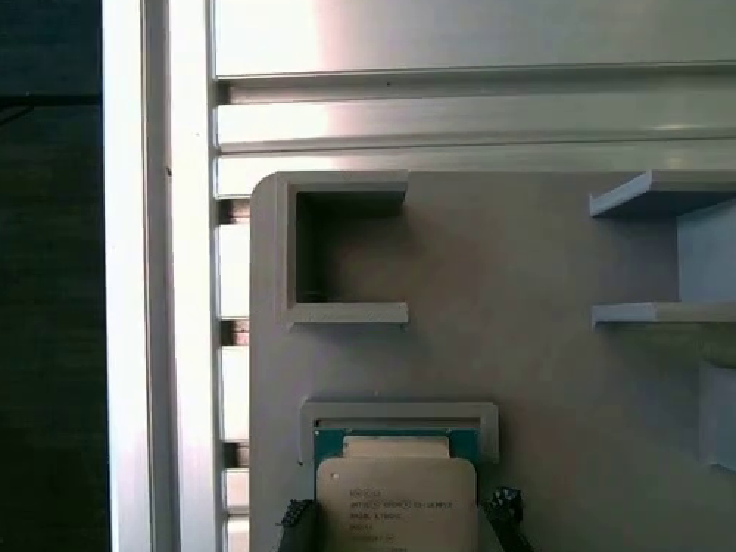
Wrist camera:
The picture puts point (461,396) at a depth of 7.1 inches.
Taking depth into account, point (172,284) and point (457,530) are 4.6 inches apart.
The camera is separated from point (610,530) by 7.0 inches.
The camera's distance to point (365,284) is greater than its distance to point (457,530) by 1.3 inches.
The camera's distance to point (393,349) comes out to 7.2 inches.
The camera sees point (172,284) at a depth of 7.6 inches.
